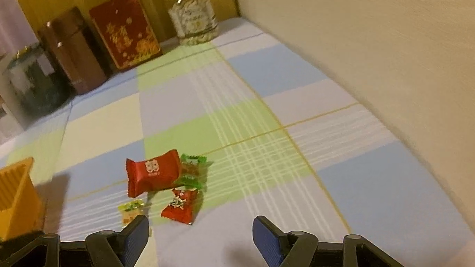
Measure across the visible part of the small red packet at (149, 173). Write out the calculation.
True span: about 5.9 cm
Opposite edges: (128, 178), (180, 167)
Span in the image = sqrt((180 - 128)^2 + (178 - 167)^2) = 53 px
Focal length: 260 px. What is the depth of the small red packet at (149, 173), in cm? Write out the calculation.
Distance from the camera = focal length * true span / span in the image = 260 * 5.9 / 53 = 28.9 cm
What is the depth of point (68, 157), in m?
0.39
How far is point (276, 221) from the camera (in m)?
0.23
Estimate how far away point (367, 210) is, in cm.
20.1
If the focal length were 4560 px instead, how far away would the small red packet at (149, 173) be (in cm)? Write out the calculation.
Distance from the camera = focal length * true span / span in the image = 4560 * 5.9 / 53 = 507.6 cm
